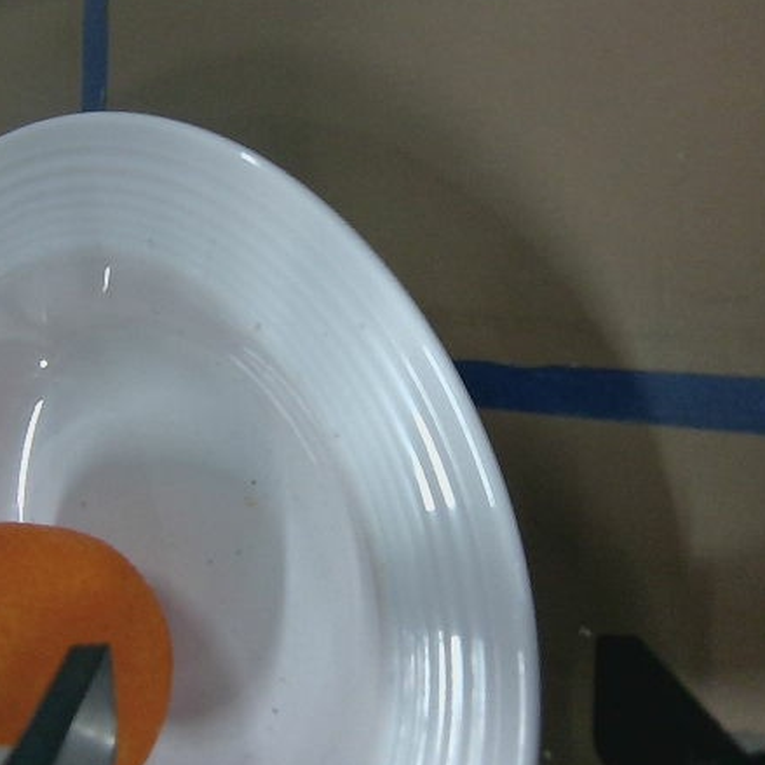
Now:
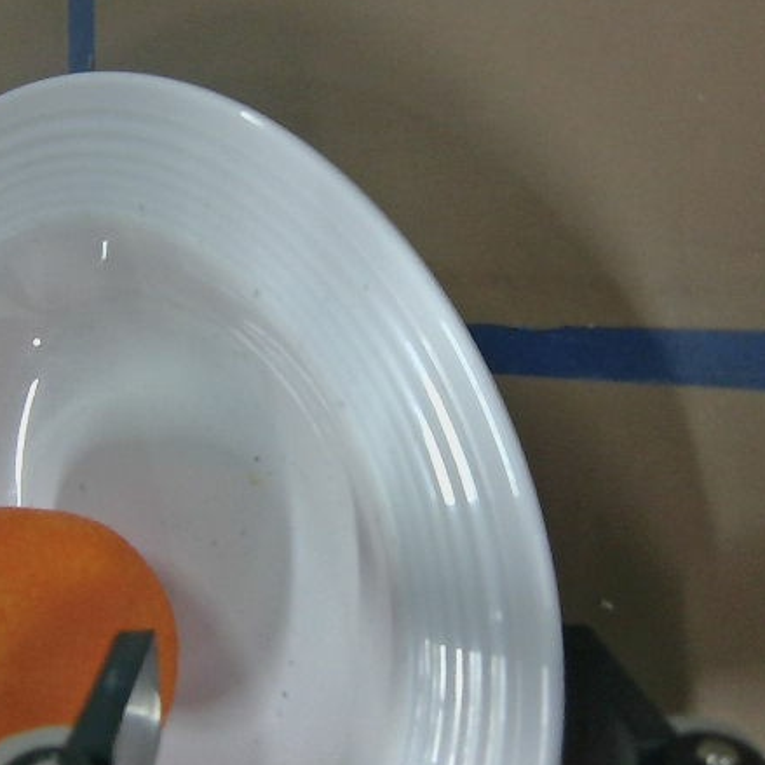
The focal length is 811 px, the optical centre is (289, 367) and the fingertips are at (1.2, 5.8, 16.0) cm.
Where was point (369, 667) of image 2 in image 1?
[358, 684]
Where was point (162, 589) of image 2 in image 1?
[159, 606]
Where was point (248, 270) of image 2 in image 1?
[249, 305]
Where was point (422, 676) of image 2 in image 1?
[407, 691]
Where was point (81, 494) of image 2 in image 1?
[82, 510]
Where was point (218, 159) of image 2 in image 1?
[221, 198]
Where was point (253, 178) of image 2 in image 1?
[254, 217]
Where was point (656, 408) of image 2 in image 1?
[633, 445]
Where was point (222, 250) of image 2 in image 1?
[224, 283]
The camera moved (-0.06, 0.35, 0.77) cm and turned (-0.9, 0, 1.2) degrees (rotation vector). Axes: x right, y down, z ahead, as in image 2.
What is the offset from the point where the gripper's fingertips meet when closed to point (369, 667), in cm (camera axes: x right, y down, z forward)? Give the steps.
Match in image 1: (358, 684)
Lens distortion: small
Corrected for the turn = (358, 684) rotated by (0.9, 0, -1.2) degrees = (364, 668)
Parallax in x = 364 − 369 = -5 px, too small to triangulate
Depth ≈ 16.5 cm
Right of the camera = (x − centre x) × depth ÷ focal length = (369 − 289) × 16.5 ÷ 811 = 1.6 cm
Down from the camera = (y − centre y) × depth ÷ focal length = (667 − 367) × 16.5 ÷ 811 = 6.1 cm
From the fingertips = (right, down, depth) − fingertips = (1.6, 6.1, 16.5) − (1.2, 5.8, 16.0) = (0.4, 0.3, 0.5) cm
Between the fingers? yes
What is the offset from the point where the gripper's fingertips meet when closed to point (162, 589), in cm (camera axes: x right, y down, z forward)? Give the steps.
Match in image 1: (159, 606)
Lens distortion: small
Corrected for the turn = (159, 606) rotated by (0.9, 0, -1.2) degrees = (164, 595)
Parallax in y = 595 − 589 = 6 px, too small to triangulate
Depth ≈ 19.8 cm
Right of the camera = (x − centre x) × depth ÷ focal length = (162 − 289) × 19.8 ÷ 811 = -3.1 cm
Down from the camera = (y − centre y) × depth ÷ focal length = (589 − 367) × 19.8 ÷ 811 = 5.4 cm
From the fingertips = (right, down, depth) − fingertips = (-3.1, 5.4, 19.8) − (1.2, 5.8, 16.0) = (-4.3, -0.4, 3.8) cm
Between the fingers? no
